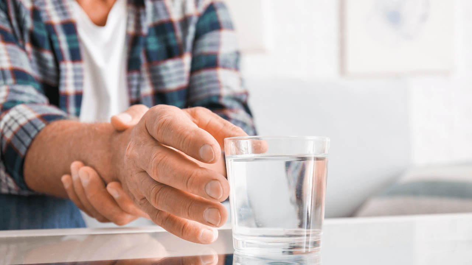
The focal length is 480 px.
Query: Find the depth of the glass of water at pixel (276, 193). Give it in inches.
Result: Maybe 14 inches.
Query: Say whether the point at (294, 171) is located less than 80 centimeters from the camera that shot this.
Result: Yes.
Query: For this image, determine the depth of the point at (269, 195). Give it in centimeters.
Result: Looks like 37 centimeters.
